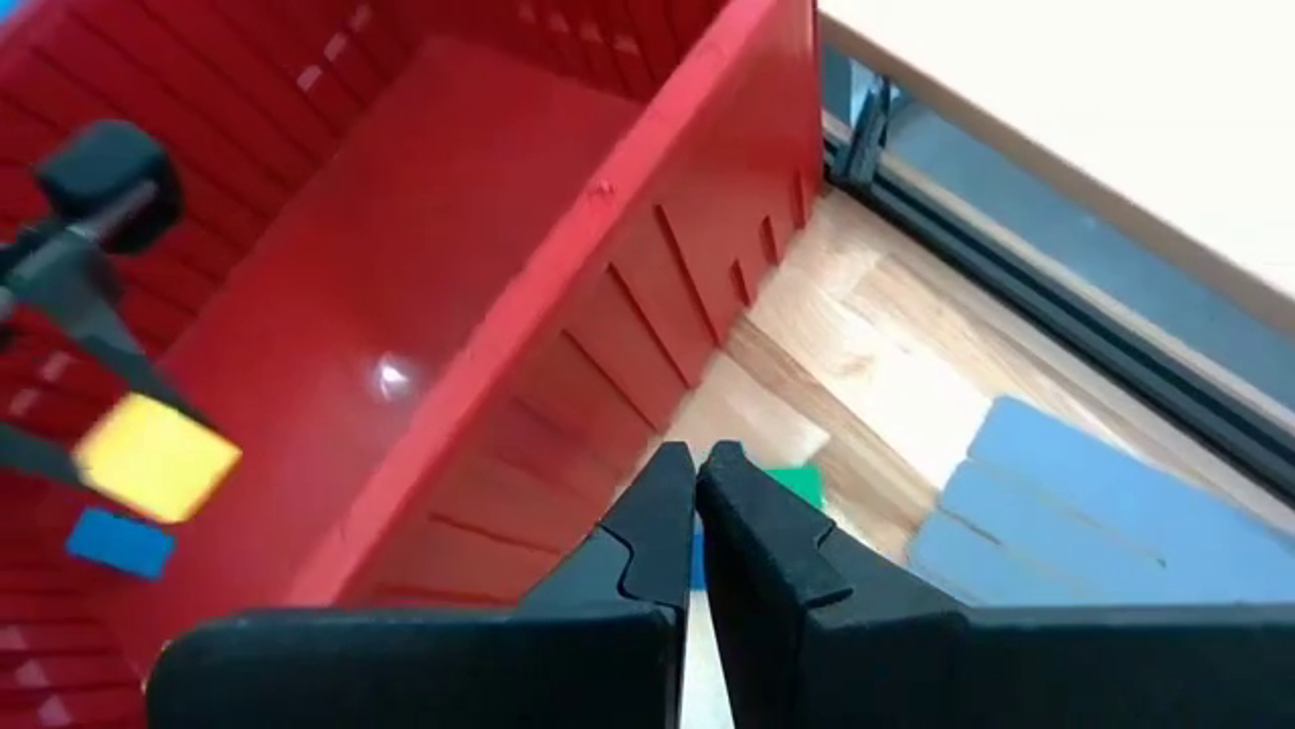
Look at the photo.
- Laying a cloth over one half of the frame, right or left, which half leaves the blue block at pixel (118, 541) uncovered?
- right
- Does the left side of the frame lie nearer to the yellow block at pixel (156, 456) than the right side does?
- yes
